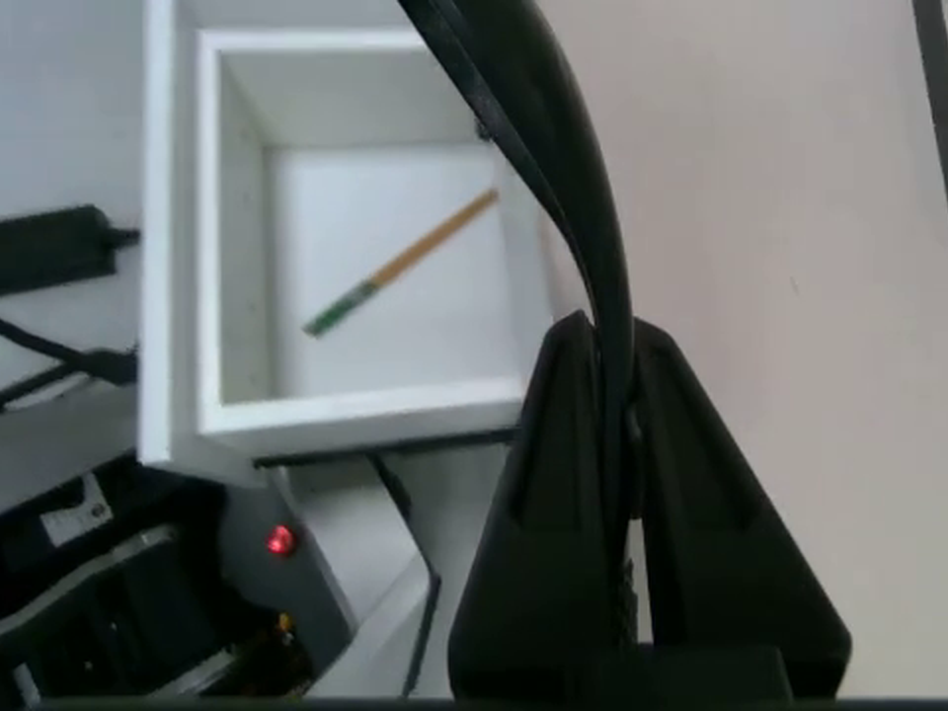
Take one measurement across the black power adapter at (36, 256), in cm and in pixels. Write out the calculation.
True size ≈ 10.5 cm
Edges: (29, 215), (42, 287)
Size in pixels = √((42 − 29)² + (287 − 215)²) = 73 px
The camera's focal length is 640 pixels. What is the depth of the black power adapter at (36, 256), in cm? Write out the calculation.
Depth = focal length × true size / size in pixels = 640 × 10.5 / 73 = 92.1 cm
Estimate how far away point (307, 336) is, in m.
0.597
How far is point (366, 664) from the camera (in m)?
0.655
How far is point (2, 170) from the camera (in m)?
0.969
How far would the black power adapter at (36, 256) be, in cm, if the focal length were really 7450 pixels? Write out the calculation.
Depth = focal length × true size / size in pixels = 7450 × 10.5 / 73 = 1071.6 cm
